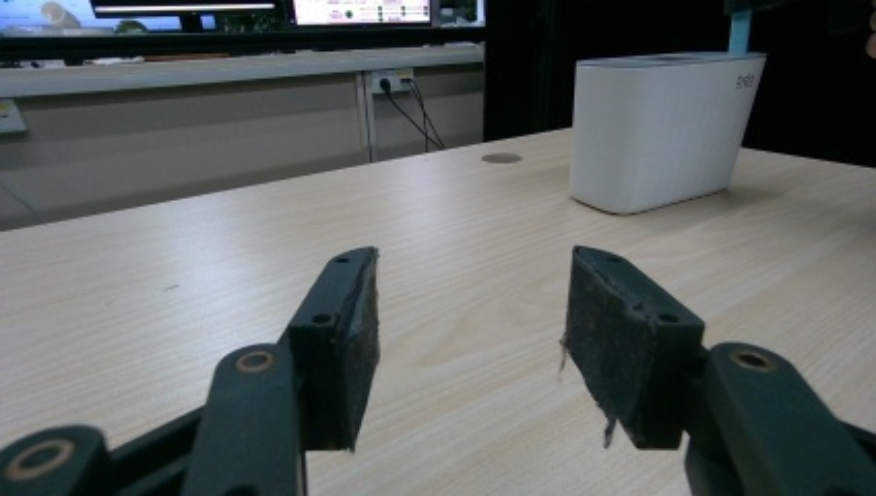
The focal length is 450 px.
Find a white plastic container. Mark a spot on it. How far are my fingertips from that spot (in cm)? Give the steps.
Where the fingertips would meet: pixel (476, 277), depth ≈ 11.4 cm
White plastic container: pixel (662, 104), depth ≈ 31.8 cm
Ahead = object depth - fingertip depth = 31.8 - 11.4 = 20.4 cm
Right of the fingertips ≈ 15.0 cm
Down from the fingertips ≈ -11.0 cm
Total distance = sqrt(ahead^2 + right^2 + down^2) = sqrt(20.4^2 + 15.0^2 + (-11.0)^2) = 27.6 cm
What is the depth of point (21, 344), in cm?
22.5
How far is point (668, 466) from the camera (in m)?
0.152
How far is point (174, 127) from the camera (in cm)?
134.1
